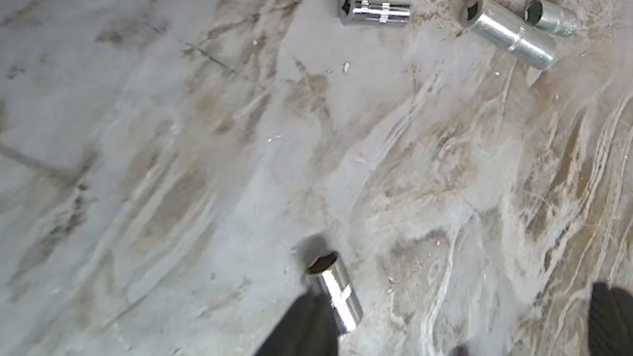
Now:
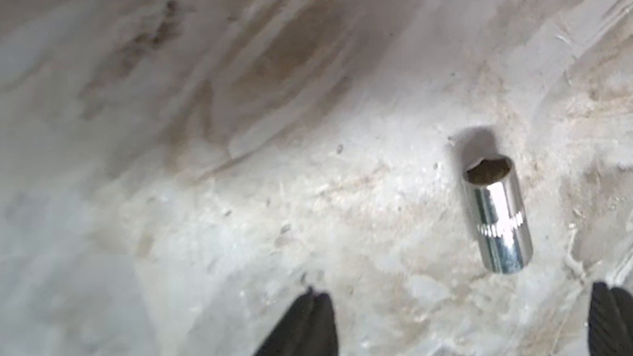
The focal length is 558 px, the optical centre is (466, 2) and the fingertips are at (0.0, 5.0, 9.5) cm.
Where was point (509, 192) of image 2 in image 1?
[339, 276]
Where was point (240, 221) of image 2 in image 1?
[140, 352]
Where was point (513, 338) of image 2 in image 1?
out of view
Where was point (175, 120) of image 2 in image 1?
[85, 285]
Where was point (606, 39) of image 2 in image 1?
[390, 154]
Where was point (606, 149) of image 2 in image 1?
[403, 229]
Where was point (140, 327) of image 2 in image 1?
out of view
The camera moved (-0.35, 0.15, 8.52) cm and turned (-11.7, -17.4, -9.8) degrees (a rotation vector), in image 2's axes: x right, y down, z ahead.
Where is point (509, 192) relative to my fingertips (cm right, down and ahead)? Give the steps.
Match in image 1: (339, 276)
Lens distortion: small, but non-square pixels can throw off triangulation
Estimated depth ≈ 13.5 cm
Right of the camera ≈ 1.0 cm
Down from the camera ≈ 4.3 cm
From the fingertips = (right, down, depth) - fingertips = (1.0, 4.3, 13.5) - (0.0, 5.0, 9.5) = (1.0, -0.7, 4.0) cm
Between the fingers? no
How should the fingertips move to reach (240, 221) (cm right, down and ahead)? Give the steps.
Match in image 1: (140, 352)
Lens distortion: small
With the camera's turn undone = (140, 352) rotated by (11.7, 17.4, 9.8) degrees = (321, 145)
Shift in x = 321 - 240 = 81 px
Pixels from centre = 321 - 466 = -145 px
Depth = (focal length · move right - pixels from centre · move ahead) / shift = (558 · (-0.35) - (-145) · 8.52) / 81 = (-195.3 - (-1235.4)) / 81 = 1040.1 / 81 = 12.8 cm
Right of the camera ≈ -5.2 cm
Down from the camera ≈ 4.7 cm
From the fingertips = (right, down, depth) - fingertips = (-5.2, 4.7, 12.8) - (0.0, 5.0, 9.5) = (-5.2, -0.3, 3.3) cm
Between the fingers? no
